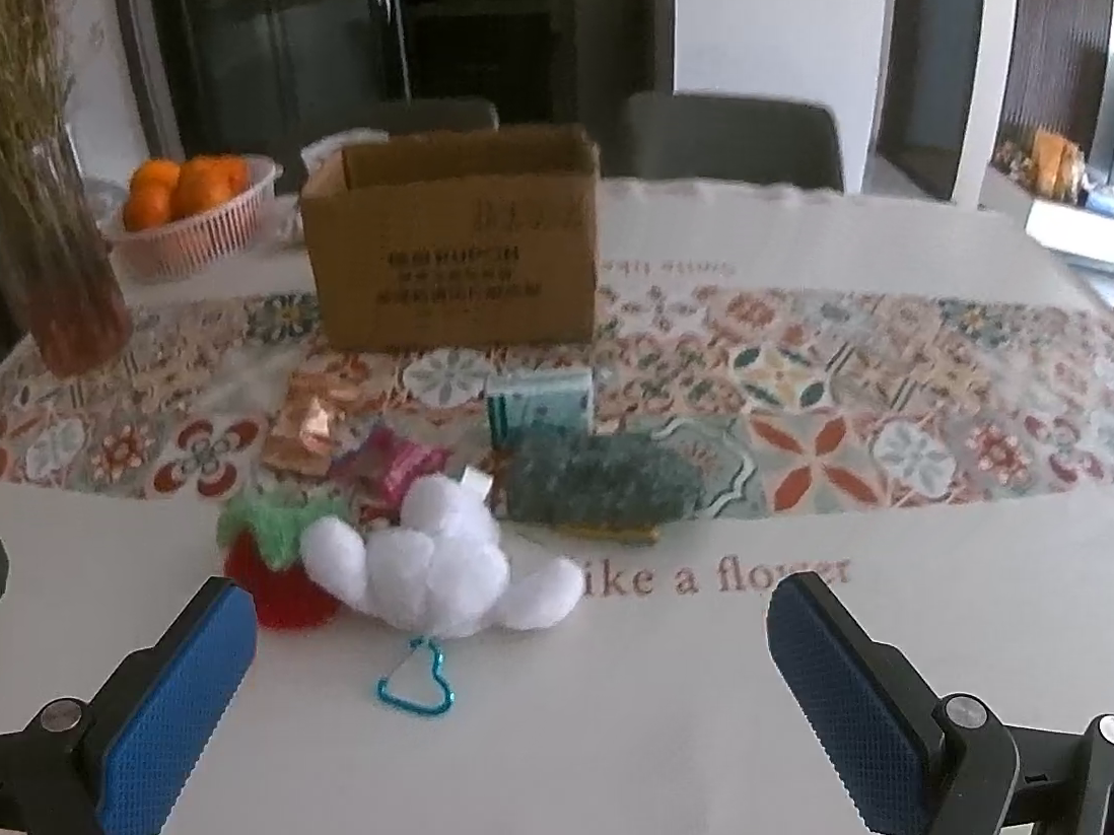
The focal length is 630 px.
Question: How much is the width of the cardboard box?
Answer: 23.0 centimetres.

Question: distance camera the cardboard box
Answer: 47.5 centimetres.

